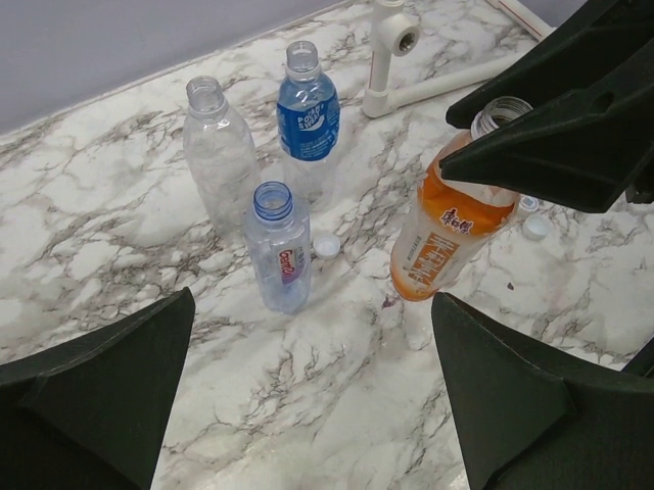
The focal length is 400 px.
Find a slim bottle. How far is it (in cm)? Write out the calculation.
Location: (278, 246)
Endpoints: (248, 247), (309, 247)
Size in pixels = 309 - 248 = 61 px
True size ≈ 5.0 cm
Depth = focal length * true size / size in pixels = 400 * 5.0 / 61 = 32.8 cm
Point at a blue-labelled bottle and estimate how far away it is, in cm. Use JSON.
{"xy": [309, 113], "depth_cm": 37.7}
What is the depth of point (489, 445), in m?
0.10
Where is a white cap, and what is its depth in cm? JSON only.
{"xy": [325, 244], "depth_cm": 48.9}
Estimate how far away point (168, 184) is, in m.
0.52
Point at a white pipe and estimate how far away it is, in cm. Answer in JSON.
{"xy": [385, 54], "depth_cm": 49.4}
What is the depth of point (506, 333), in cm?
10.1
